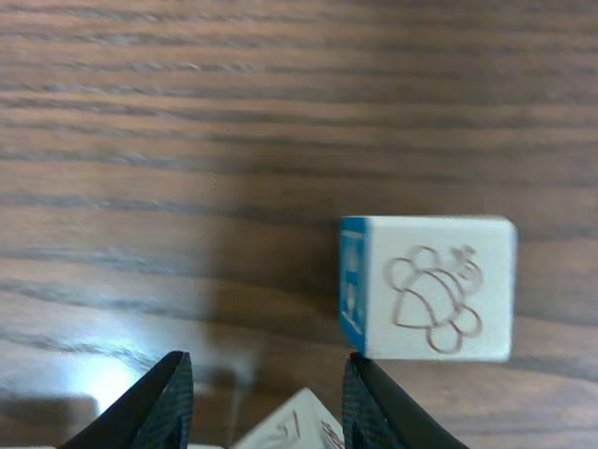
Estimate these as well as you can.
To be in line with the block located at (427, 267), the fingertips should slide 0.03 m to the right.
